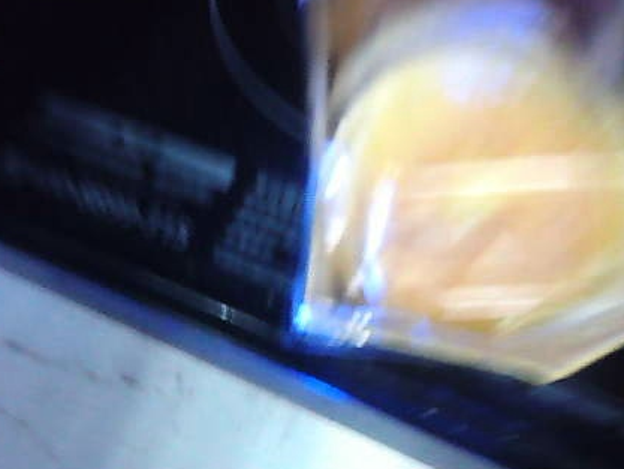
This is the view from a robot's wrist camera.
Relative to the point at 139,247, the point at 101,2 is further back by 40 mm.
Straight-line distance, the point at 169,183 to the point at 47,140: 39 mm.
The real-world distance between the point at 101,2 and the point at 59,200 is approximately 70 mm.
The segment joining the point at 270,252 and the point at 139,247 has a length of 34 mm.
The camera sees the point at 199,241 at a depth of 172 mm.
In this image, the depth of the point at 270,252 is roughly 168 mm.
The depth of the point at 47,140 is 189 mm.
